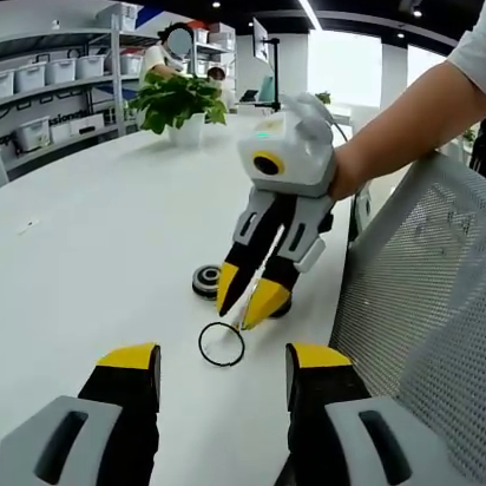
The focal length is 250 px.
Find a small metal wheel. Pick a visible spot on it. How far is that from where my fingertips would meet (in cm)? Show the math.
Where the fingertips would meet: at (242, 348), depth ≈ 11.6 cm
Small metal wheel: at (207, 275), depth ≈ 27.6 cm
Ahead = object depth - fingertip depth = 27.6 - 11.6 = 16.0 cm
Right of the fingertips ≈ -3.5 cm
Down from the fingertips ≈ -0.9 cm
Straight-line distance = sqrt(ahead^2 + right^2 + down^2) = sqrt(16.0^2 + (-3.5)^2 + (-0.9)^2) = 16.4 cm
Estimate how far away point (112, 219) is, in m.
0.426
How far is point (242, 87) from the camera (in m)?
4.586
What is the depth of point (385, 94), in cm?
386.1
